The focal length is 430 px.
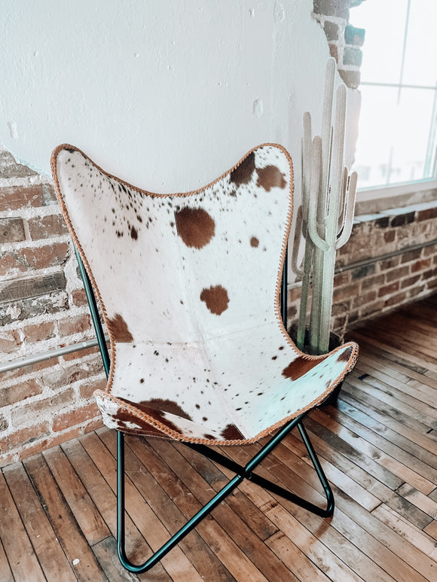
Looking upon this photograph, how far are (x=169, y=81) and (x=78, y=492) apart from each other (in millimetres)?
1385

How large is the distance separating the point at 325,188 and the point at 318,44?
2.02 feet

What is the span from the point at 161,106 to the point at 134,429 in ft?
3.45

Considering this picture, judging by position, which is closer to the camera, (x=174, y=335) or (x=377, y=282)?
(x=174, y=335)

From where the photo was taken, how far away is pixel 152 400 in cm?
122

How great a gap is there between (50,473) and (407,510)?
46.2 inches

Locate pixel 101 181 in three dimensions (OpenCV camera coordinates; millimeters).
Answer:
(-331, -309, 1229)

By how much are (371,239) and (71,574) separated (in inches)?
79.0

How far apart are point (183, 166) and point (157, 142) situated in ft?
0.42

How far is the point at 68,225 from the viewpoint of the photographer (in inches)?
44.6

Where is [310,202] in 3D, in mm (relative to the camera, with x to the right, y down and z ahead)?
(346, -336, 1643)

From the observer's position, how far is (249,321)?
1457 millimetres

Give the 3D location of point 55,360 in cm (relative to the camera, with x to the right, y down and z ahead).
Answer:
(-58, 25, 154)

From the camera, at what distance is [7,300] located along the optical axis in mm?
1387

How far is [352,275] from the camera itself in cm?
236

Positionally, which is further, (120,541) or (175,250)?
(175,250)

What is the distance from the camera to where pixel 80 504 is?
1382 millimetres

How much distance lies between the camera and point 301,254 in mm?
1977

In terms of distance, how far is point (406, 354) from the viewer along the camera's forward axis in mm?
2195

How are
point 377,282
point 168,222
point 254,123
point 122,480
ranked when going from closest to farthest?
point 122,480
point 168,222
point 254,123
point 377,282

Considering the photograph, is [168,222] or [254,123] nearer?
[168,222]

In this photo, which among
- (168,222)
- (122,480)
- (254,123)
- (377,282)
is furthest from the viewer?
(377,282)

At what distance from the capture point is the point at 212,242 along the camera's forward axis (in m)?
1.43
